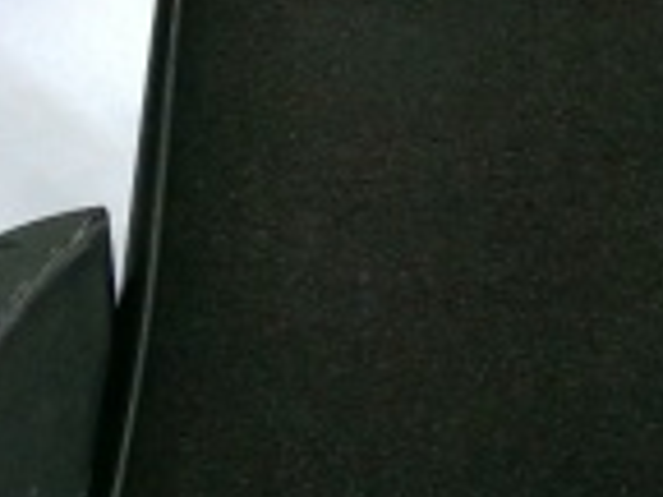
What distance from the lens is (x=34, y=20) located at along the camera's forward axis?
0.287 m

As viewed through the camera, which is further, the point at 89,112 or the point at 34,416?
the point at 89,112

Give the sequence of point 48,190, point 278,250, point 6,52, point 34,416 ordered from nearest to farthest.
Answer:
1. point 34,416
2. point 278,250
3. point 48,190
4. point 6,52

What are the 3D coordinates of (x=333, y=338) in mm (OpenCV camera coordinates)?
(0, 9, 97)

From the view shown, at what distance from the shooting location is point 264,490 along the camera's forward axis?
91mm

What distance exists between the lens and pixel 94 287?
90 mm

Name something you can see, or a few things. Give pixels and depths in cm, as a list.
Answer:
- case (490, 223): 10.4 cm

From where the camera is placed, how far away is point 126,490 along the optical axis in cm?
9.1

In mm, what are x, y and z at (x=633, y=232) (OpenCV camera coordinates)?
(32, -2, 104)

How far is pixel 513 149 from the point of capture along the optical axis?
0.111 meters

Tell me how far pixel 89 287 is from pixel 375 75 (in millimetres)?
45

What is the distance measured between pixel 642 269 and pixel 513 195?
0.016 m

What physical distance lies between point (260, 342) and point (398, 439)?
0.63 inches

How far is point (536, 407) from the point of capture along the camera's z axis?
94 mm

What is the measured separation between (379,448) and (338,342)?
1.1 centimetres

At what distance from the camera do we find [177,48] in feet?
0.384

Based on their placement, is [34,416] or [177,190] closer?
[34,416]

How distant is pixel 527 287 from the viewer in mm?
99
